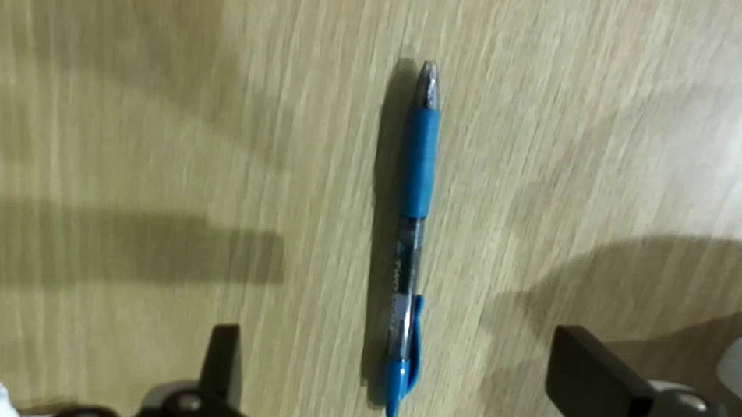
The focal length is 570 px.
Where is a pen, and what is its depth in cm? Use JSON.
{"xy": [425, 114], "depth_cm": 19.4}
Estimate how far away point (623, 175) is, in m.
0.210
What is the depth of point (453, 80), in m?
0.200
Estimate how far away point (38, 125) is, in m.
0.206
